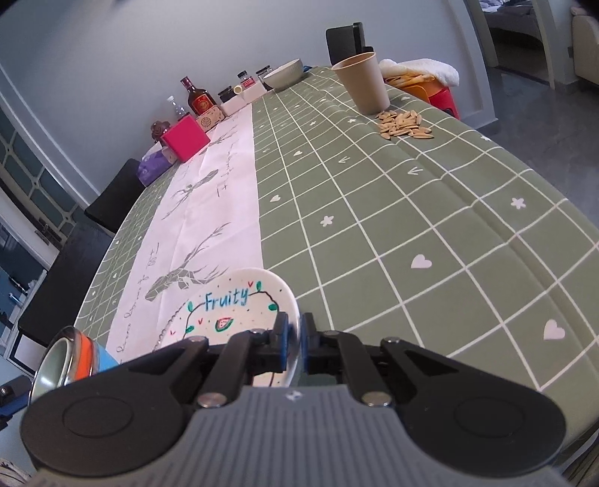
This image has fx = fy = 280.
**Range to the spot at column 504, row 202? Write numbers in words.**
Seventeen centimetres.

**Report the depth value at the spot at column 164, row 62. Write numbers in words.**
Ninety centimetres.

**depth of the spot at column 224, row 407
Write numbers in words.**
Five centimetres.

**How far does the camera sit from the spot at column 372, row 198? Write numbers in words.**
Twenty-five centimetres.

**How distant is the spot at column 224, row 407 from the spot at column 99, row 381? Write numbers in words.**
Four centimetres.

